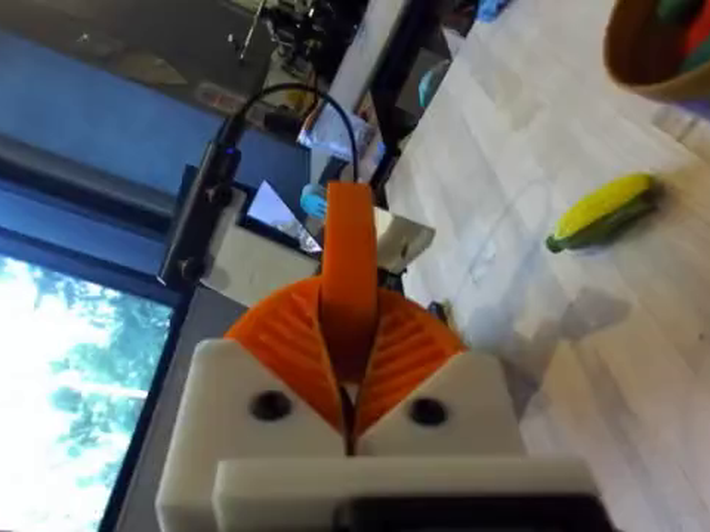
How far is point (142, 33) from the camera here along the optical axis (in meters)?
3.814

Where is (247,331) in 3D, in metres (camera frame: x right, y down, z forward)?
(-0.029, 0.018, 0.146)

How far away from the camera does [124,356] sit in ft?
9.135

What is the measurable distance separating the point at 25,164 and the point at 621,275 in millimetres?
3605

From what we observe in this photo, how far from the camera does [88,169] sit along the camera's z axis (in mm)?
3303

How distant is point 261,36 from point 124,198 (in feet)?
6.315

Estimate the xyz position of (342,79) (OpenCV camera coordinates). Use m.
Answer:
(-0.060, -0.875, 2.512)

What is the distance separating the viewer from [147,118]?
2.932m

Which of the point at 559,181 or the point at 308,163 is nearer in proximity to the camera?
the point at 559,181

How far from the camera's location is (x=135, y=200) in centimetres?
339.9

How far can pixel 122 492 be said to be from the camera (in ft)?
7.032

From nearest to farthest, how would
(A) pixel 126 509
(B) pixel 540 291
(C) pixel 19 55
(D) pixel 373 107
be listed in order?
(B) pixel 540 291
(D) pixel 373 107
(A) pixel 126 509
(C) pixel 19 55

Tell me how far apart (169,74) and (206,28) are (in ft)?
4.352

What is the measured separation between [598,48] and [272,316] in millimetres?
514

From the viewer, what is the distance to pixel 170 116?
2910 mm

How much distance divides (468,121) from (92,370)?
2479mm

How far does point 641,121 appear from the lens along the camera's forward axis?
0.440 metres

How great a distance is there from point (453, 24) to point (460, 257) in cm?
61.1

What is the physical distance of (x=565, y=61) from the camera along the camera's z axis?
58.2 cm

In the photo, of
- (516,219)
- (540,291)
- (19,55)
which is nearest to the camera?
(540,291)

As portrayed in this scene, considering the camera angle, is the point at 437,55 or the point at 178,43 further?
the point at 178,43

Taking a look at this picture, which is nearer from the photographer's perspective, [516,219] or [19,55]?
[516,219]

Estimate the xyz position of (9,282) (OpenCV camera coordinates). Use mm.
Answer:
(-1807, 89, 2771)
